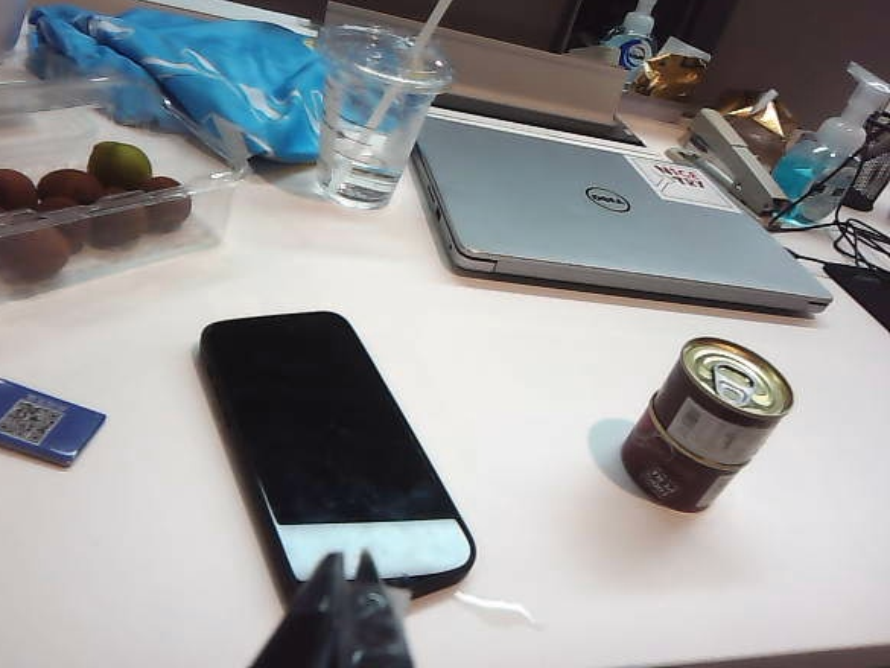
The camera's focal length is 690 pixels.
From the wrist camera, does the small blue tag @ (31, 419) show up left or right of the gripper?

Confirmed: left.

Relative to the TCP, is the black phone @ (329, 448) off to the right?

nope

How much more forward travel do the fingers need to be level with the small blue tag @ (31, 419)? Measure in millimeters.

Approximately 164 millimeters.

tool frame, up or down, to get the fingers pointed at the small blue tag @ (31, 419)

Move the gripper down.

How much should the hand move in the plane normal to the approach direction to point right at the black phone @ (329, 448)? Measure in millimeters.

Shift 32 millimeters to the left and 129 millimeters down.

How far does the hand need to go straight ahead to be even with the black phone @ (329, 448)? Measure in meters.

That'd be 0.177 meters.

